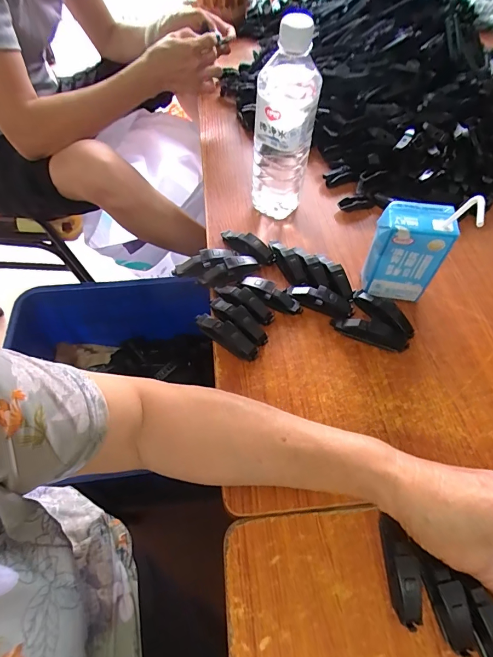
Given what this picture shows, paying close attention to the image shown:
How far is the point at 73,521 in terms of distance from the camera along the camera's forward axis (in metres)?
0.367

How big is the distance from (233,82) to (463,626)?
2.749ft

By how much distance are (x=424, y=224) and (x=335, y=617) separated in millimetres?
343

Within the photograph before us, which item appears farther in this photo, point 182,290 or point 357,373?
point 182,290

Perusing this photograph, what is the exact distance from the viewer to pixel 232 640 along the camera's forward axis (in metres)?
0.276

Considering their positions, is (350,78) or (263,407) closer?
(263,407)

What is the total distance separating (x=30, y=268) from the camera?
3.227 feet

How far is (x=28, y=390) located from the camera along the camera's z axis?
232mm

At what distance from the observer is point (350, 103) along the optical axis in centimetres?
61.6

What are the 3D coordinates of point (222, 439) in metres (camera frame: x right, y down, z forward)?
(-0.019, 0.087, 0.302)

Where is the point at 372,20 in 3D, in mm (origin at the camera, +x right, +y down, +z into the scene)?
(214, -523, 655)

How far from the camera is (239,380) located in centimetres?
39.4

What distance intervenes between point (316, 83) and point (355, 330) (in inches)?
10.42

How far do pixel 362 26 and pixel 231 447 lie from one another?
2.414 ft

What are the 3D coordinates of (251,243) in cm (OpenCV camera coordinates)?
(0.6, -10.6, 47.9)

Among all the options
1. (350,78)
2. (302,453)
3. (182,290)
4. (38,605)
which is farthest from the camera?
(182,290)

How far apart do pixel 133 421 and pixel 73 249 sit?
2.508 ft

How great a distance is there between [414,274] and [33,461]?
1.276ft

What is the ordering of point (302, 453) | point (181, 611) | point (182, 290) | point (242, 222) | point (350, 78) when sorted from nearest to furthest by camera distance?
point (302, 453) → point (181, 611) → point (242, 222) → point (350, 78) → point (182, 290)

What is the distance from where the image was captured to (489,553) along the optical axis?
260 millimetres

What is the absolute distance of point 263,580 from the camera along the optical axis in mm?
296

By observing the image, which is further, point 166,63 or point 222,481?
point 166,63

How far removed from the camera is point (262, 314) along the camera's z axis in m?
0.423
